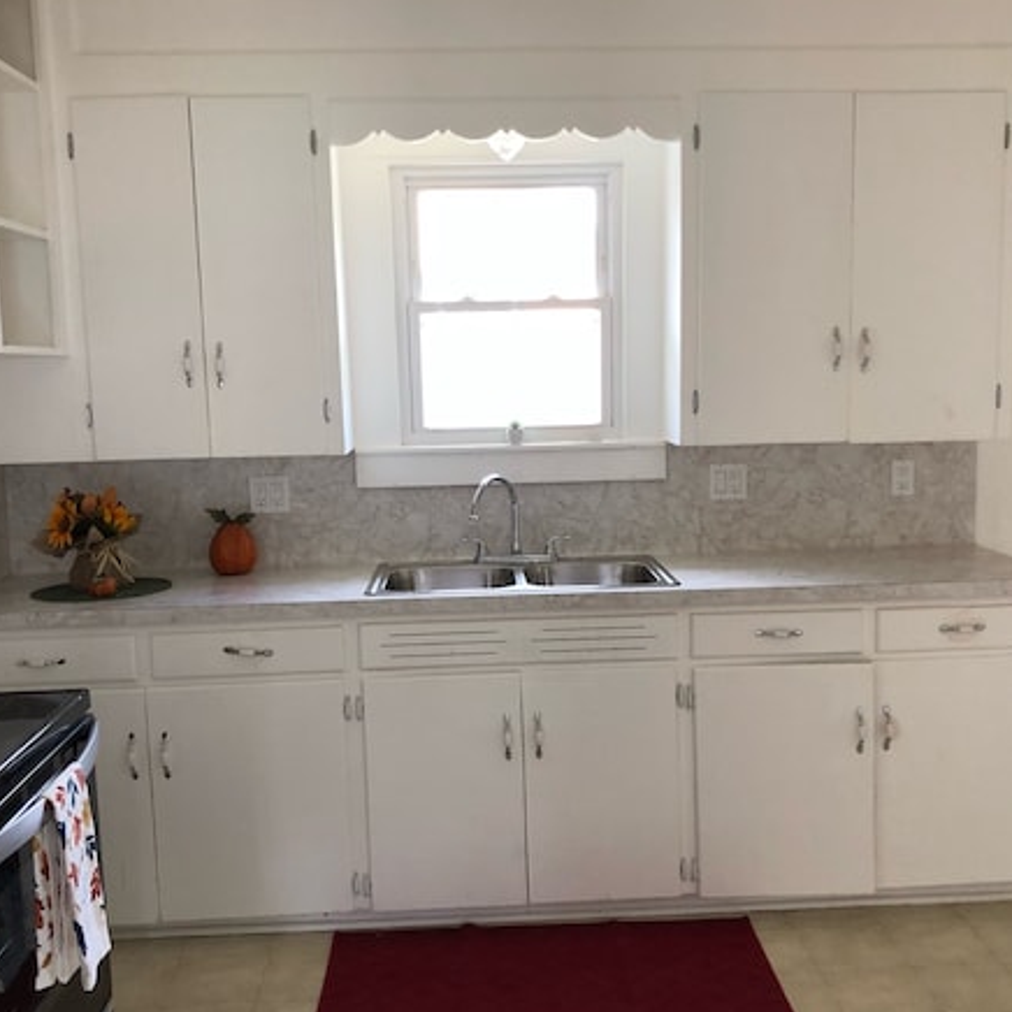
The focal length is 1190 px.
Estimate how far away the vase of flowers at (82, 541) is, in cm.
318.2
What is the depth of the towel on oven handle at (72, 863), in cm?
199.5
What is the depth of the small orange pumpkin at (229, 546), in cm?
343.8
